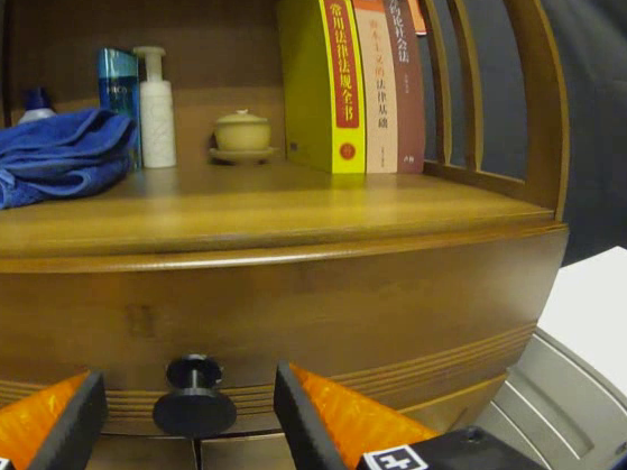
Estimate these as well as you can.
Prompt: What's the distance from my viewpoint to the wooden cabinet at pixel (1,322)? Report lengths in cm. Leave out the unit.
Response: 13.2

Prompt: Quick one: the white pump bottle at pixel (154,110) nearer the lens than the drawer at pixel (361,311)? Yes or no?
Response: No

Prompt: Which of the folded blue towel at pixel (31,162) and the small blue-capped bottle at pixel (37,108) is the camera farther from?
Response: small blue-capped bottle

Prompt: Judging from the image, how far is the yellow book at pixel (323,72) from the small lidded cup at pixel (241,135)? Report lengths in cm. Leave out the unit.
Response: 13.0

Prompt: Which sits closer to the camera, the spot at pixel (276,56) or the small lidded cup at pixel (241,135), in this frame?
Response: small lidded cup at pixel (241,135)

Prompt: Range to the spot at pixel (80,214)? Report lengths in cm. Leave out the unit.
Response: 19.1

